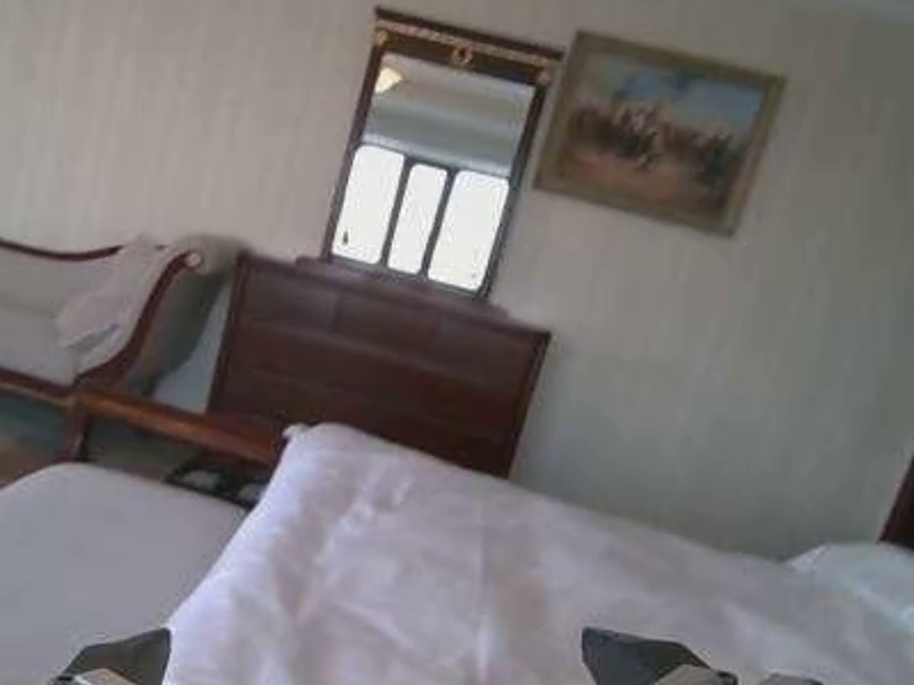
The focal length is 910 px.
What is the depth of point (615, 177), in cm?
348.0
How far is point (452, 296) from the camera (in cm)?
357.7
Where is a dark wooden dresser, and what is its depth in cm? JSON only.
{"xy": [328, 342], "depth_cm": 326.7}
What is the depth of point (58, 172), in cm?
371.7
